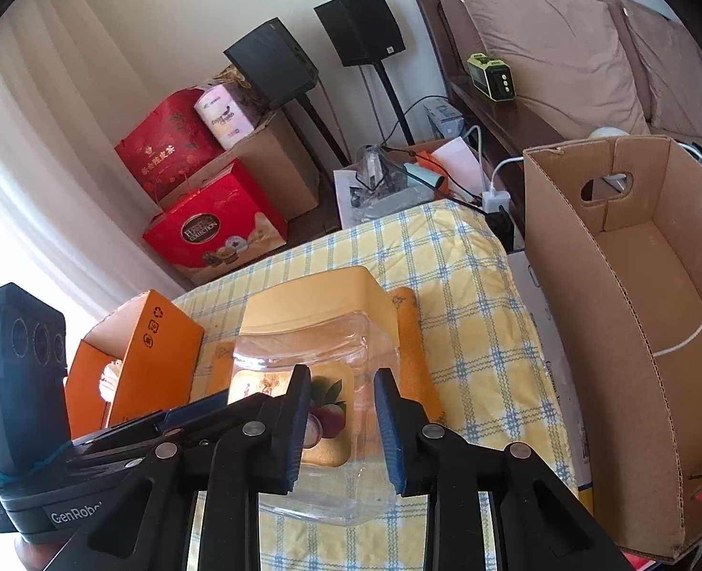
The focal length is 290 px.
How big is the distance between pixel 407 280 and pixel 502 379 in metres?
0.125

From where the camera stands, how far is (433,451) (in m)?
0.067

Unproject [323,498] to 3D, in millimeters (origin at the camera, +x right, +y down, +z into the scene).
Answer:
(-11, 89, 98)

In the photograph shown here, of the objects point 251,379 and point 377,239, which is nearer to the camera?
point 251,379

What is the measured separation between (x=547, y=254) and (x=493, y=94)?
1.394 ft

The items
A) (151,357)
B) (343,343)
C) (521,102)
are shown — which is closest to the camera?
(343,343)

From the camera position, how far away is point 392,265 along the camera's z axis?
28.3cm

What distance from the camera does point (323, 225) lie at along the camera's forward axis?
2.295 ft

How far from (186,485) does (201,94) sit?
819mm

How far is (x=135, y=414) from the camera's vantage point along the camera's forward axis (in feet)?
0.671

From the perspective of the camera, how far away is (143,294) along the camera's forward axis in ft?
0.963

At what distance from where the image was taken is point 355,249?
0.318m

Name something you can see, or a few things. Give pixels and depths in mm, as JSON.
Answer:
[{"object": "checked table", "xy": [470, 326], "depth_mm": 208}]

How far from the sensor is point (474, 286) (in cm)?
22.6

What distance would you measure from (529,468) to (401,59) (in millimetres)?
1039

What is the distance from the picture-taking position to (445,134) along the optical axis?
70.8cm

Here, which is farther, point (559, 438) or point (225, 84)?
point (225, 84)

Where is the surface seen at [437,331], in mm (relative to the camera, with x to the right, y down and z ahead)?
(68, 35, 220)
